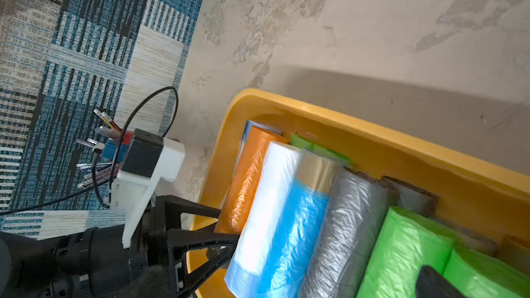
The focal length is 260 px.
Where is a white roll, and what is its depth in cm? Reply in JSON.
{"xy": [283, 156], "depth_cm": 24.6}
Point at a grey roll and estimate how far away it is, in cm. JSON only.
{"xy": [361, 199], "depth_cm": 18.0}
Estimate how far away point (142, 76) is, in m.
0.675
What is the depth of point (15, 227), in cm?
58.6
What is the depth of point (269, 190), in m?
0.250
